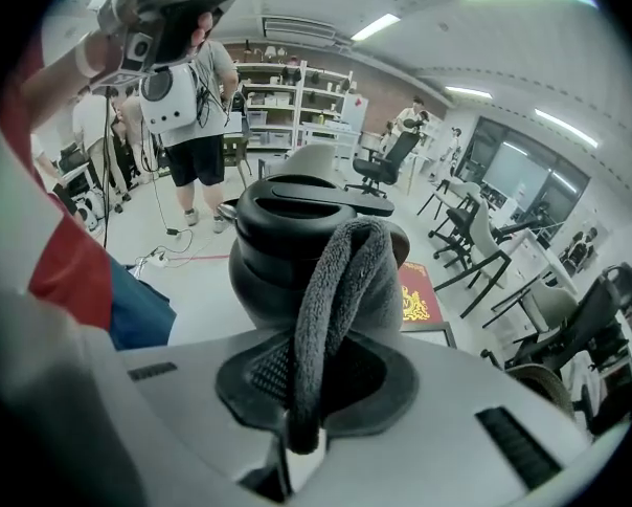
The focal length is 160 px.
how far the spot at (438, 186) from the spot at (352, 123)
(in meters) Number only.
2.571
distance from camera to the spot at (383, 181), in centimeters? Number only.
175.1
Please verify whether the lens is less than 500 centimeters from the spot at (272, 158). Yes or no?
Yes
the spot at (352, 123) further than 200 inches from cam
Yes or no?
No
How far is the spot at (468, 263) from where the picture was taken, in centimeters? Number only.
143.7
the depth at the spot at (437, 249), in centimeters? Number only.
154.8
